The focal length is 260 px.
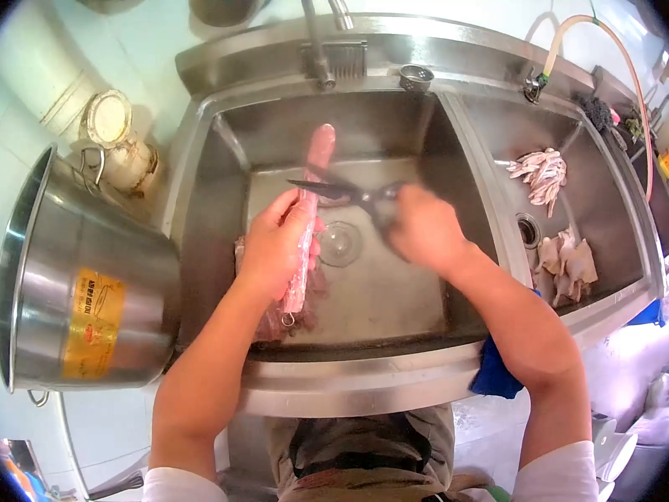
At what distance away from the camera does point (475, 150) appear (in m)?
0.39

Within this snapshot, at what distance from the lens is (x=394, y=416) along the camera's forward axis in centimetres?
41.9

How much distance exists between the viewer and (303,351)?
1.621 feet

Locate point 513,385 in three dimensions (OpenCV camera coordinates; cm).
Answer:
(24.8, 18.7, 25.7)

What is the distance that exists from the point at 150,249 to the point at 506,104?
33.54 inches

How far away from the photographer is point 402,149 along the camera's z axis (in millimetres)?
611

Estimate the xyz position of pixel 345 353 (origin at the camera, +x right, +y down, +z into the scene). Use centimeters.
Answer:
(2.3, 21.1, 50.3)

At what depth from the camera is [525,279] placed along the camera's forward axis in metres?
0.31

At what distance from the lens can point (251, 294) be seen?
0.840 feet

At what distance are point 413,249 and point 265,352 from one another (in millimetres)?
372

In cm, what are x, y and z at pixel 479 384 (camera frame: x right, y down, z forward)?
(19.4, 18.0, 27.1)

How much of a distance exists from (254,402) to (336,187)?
462 millimetres

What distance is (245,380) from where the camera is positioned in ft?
1.61

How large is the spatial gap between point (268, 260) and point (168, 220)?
26.4cm

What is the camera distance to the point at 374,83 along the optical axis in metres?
0.47

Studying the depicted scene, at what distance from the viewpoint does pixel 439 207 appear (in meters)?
0.30

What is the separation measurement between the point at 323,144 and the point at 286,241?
119 mm
